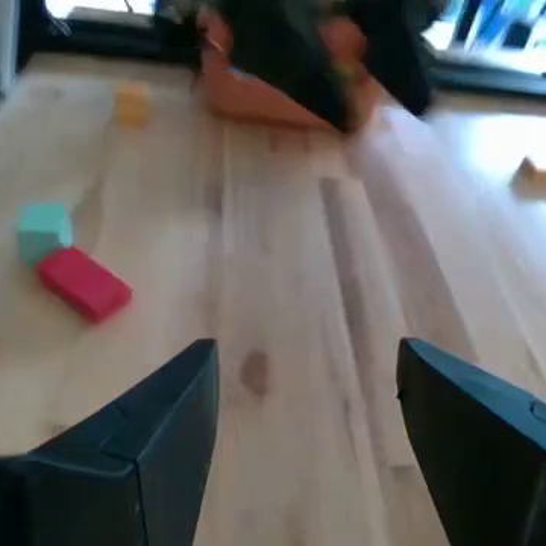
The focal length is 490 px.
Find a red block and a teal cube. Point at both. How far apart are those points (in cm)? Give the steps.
Red block: pixel (91, 288), depth ≈ 31.8 cm
Teal cube: pixel (43, 220), depth ≈ 33.2 cm
Offset in the image plane ≈ 6.0 cm
Depth offset = 33.2 − 31.8 = 1.4 cm
Total distance = √(offset in the image plane² + depth offset²) = √(6.0² + 1.4²) = 6.2 cm
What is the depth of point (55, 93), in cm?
52.1
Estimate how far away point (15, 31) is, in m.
0.525
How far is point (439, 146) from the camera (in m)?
0.543
